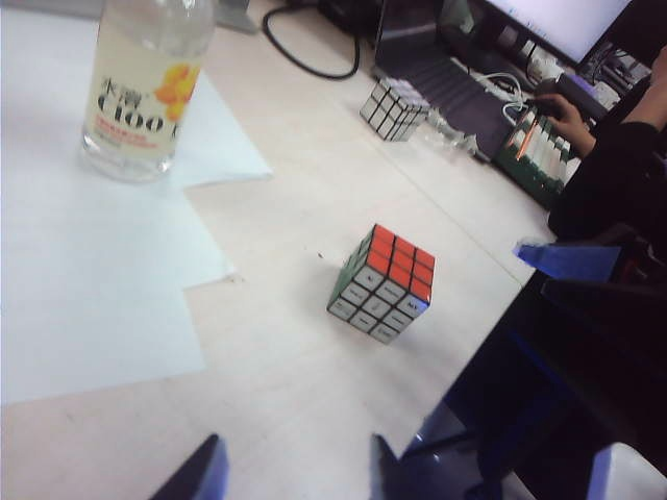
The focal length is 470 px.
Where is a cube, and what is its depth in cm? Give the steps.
Pixel: (380, 294)
Edges: (360, 329), (410, 243)
Span in the image = √((410 - 360)² + (329 - 243)²) = 99 px
True span ≈ 7.7 cm
Depth = focal length · true span / span in the image = 470 · 7.7 / 99 = 36.6 cm
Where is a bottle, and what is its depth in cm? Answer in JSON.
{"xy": [151, 41], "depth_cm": 27.7}
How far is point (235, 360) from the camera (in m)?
0.293
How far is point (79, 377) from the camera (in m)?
0.242
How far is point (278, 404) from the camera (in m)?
0.289
